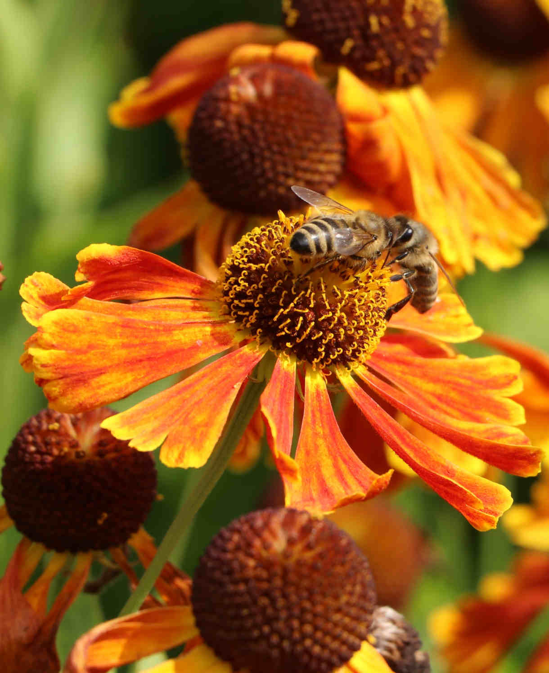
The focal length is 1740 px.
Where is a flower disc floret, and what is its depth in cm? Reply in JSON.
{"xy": [303, 298], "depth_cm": 19.0}
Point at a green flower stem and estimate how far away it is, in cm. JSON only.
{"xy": [198, 492], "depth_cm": 17.2}
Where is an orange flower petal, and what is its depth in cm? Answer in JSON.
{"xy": [115, 353], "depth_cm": 17.8}
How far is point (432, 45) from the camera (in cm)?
25.7
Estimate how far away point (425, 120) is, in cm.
25.5
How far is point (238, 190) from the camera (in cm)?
23.1
